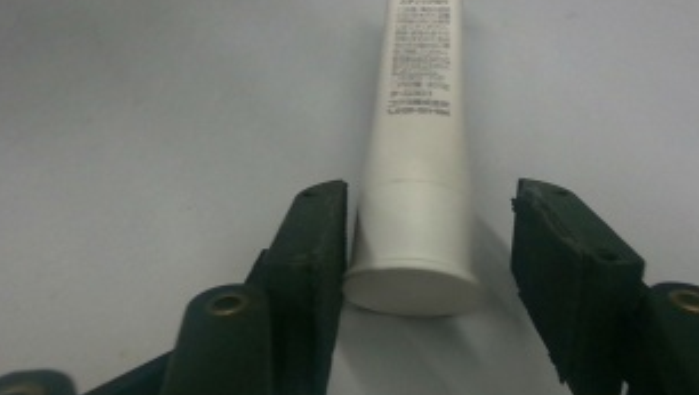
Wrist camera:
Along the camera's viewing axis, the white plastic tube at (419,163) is 0.097 m out.
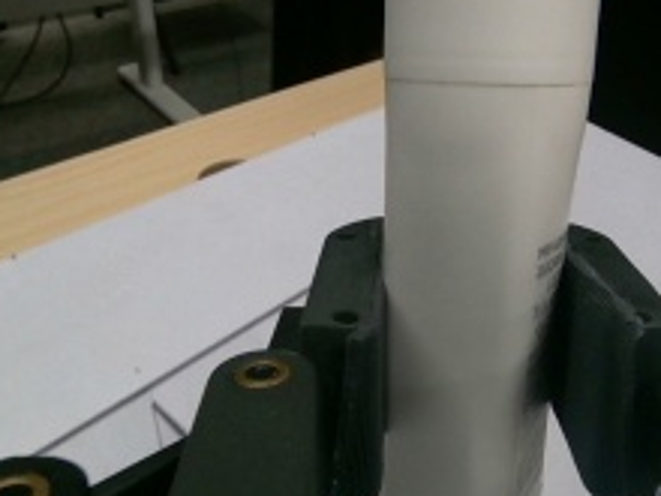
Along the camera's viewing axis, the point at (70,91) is 1.771 m out.
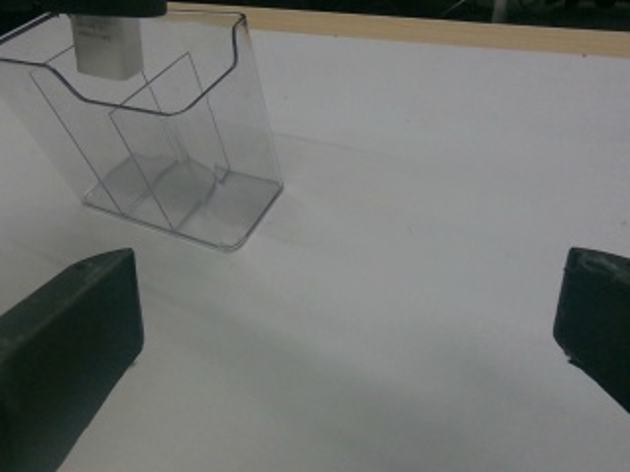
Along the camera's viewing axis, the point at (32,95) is 0.202 m out.
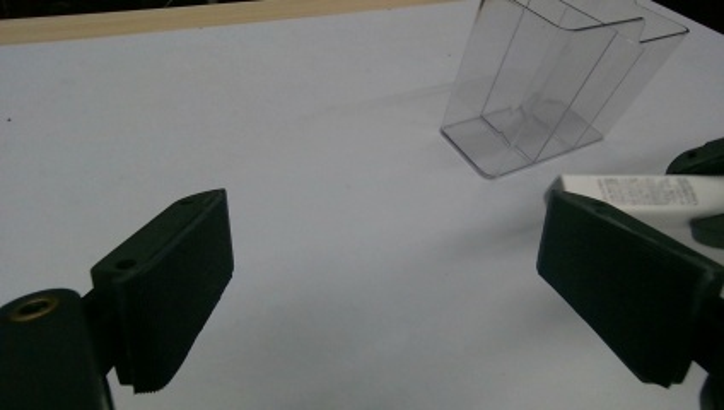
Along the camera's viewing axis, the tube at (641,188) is 0.156 m out.
